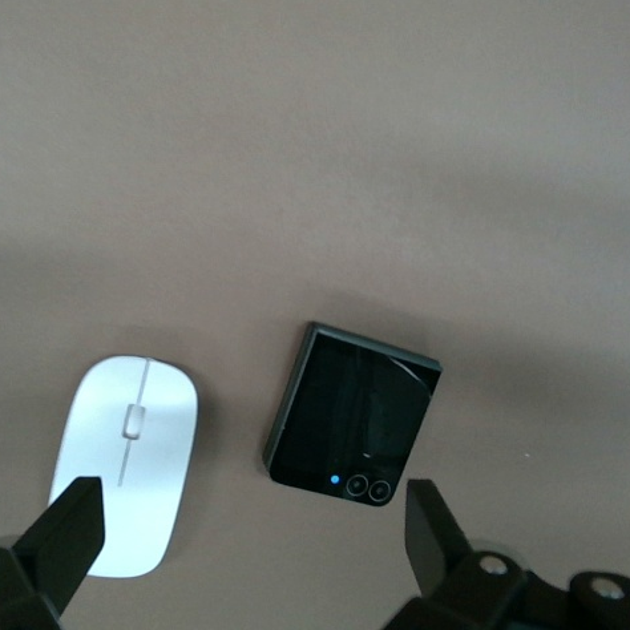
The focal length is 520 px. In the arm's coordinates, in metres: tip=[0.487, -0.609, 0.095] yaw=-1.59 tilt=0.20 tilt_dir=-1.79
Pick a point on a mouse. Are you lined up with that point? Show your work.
Mouse: at (126, 465)
Spot straight below the gripper: (229, 416)
Gap right in the picture ≈ -0.048 m
Gap up in the picture ≈ -0.012 m
Picture right, in the arm's axes = (cos(yaw), sin(yaw)) = (cos(-1.59), sin(-1.59)) = (-0.019, -1.000)
Picture up, in the arm's axes = (-sin(yaw), cos(yaw)) = (1.000, -0.019)
Move = gap right · picture right + gap up · picture up = -0.048 · (-0.019, -1.000) + (-0.012) · (1.000, -0.019) = (-0.011, 0.048) m
Goal = tip + move = (0.487, -0.609) + (-0.011, 0.048) = (0.476, -0.561) m
Distance to move = √((-0.011)² + 0.048²) = 0.049 m
Lined up (within 0.02 m)? 0.049 ≥ 0.02, so no
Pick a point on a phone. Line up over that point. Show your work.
Phone: at (352, 425)
Spot straight below the gripper: (229, 416)
Gap right in the picture ≈ 0.060 m
Gap up in the picture ≈ -0.006 m
Picture right, in the arm's axes = (cos(yaw), sin(yaw)) = (cos(-1.59), sin(-1.59)) = (-0.019, -1.000)
Picture up, in the arm's axes = (-sin(yaw), cos(yaw)) = (1.000, -0.019)
Move = gap right · picture right + gap up · picture up = 0.060 · (-0.019, -1.000) + (-0.006) · (1.000, -0.019) = (-0.007, -0.060) m
Goal = tip + move = (0.487, -0.609) + (-0.007, -0.060) = (0.480, -0.669) m
Distance to move = √((-0.007)² + (-0.060)²) = 0.060 m
Lined up before the move (within 0.02 m)? 0.060 ≥ 0.02, so no
